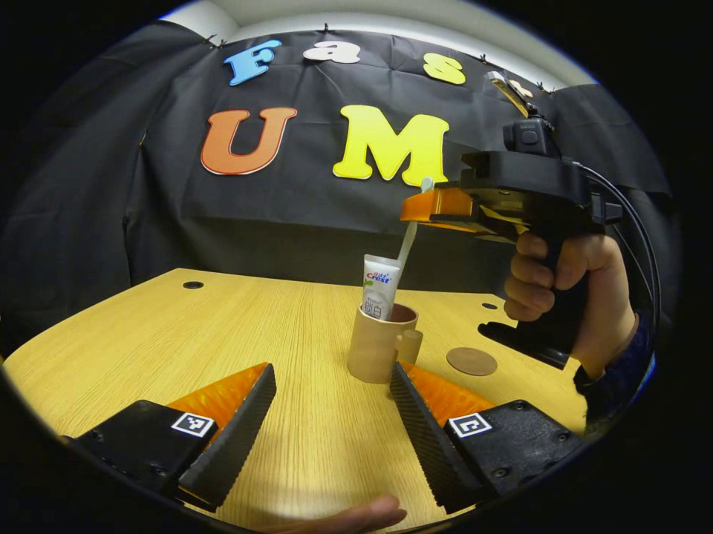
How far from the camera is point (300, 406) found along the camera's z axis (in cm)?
19.8

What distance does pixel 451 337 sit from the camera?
0.405m

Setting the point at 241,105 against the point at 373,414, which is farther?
the point at 241,105

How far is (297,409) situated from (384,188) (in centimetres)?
59.8

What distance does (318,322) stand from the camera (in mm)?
409

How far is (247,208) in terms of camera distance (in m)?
0.575

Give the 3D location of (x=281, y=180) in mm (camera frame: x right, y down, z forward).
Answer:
(-198, -267, 577)

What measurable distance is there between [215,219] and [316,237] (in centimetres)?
29.5

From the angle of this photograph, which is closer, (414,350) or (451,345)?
(414,350)

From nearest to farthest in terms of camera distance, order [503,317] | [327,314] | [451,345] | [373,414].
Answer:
1. [373,414]
2. [451,345]
3. [327,314]
4. [503,317]

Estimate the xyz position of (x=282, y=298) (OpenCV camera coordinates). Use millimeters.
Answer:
(-160, 78, 495)

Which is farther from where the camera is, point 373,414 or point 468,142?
point 468,142

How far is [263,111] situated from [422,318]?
30.98 inches

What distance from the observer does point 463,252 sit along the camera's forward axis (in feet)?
2.260

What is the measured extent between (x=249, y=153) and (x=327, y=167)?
23.1cm

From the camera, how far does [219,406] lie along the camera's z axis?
0.078 metres

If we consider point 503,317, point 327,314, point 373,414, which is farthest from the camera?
point 503,317

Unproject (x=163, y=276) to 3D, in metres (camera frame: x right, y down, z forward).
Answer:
(-0.519, 0.024, 0.487)

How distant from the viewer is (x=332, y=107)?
22.02 inches

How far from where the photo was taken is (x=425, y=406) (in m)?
0.090

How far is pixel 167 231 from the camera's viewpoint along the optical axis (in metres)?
0.540

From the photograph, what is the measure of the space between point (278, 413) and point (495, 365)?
32.6cm

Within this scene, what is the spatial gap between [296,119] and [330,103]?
119mm
